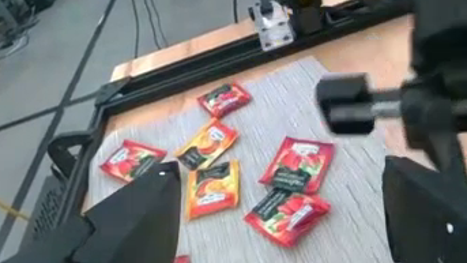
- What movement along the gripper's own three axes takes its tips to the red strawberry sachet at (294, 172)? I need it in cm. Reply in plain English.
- The fingertips need to go 5.2 cm right, 18.8 cm down and 32.3 cm forward.
